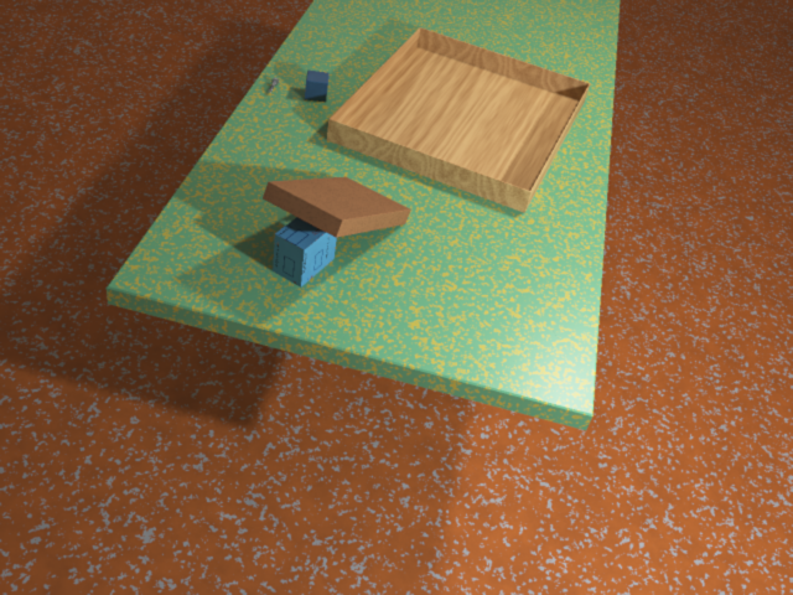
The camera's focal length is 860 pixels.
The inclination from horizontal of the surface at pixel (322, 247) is 90°.
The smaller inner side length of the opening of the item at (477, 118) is 0.315 m.
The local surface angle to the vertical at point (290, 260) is 0°.
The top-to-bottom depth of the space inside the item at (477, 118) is 0.036 m.
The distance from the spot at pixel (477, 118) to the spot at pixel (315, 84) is 0.269 m.
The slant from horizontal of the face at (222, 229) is 0°.
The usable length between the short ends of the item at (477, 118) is 0.364 m.
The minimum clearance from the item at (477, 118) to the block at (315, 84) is 0.049 m.
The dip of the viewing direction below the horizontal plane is 43°.
